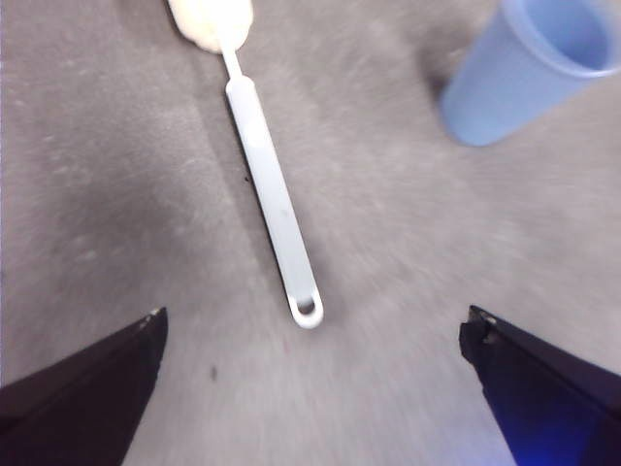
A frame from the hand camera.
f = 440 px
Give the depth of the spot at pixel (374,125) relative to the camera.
34.0 cm
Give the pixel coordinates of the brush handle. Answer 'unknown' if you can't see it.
(272,184)
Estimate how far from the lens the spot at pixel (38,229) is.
25.1 cm
